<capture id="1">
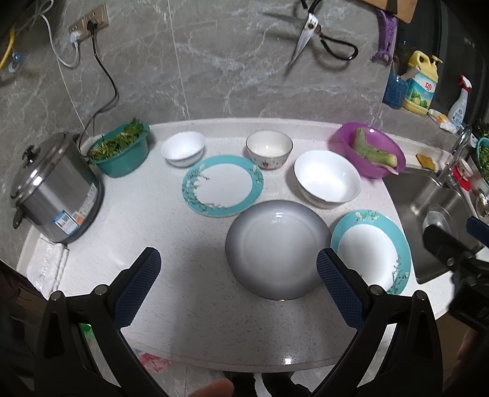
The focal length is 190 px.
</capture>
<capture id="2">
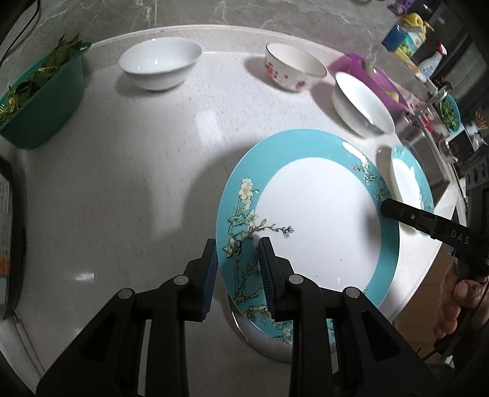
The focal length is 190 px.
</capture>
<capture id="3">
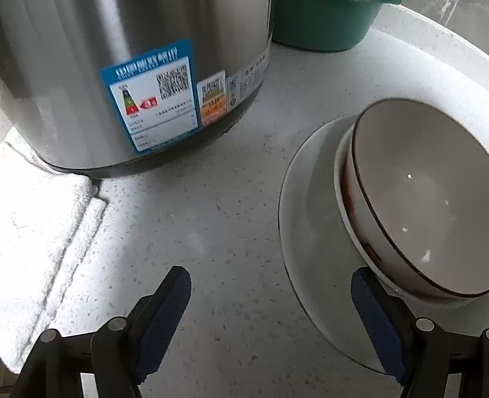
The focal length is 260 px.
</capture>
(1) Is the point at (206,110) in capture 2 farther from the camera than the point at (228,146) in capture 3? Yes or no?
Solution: Yes
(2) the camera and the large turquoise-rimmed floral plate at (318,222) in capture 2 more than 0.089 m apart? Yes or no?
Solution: Yes
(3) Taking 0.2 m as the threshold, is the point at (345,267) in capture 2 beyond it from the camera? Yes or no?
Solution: No
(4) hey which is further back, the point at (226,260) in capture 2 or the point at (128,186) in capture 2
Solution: The point at (128,186) in capture 2
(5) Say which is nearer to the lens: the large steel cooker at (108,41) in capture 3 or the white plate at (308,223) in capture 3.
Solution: The large steel cooker
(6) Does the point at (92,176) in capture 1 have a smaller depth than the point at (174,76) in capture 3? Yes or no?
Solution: No
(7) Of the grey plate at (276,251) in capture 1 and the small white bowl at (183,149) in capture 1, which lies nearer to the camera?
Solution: The grey plate
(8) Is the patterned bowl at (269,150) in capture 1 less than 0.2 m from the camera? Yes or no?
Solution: No
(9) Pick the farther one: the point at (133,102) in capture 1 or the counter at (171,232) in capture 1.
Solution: The point at (133,102) in capture 1
